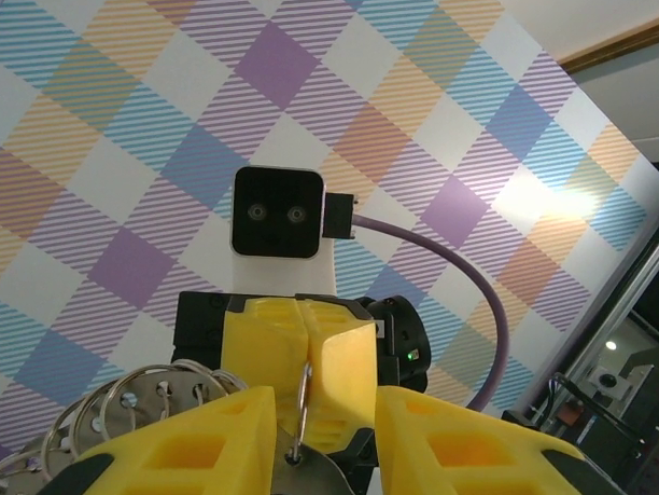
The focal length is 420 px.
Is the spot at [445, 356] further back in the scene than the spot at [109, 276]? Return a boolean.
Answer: true
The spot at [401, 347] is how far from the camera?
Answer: about 266mm
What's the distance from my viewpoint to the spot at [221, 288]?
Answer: about 621mm
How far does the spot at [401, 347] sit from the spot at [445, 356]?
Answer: about 485mm
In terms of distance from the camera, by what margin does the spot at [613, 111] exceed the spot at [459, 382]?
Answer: about 1305mm
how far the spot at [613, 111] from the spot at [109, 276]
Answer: about 2311mm
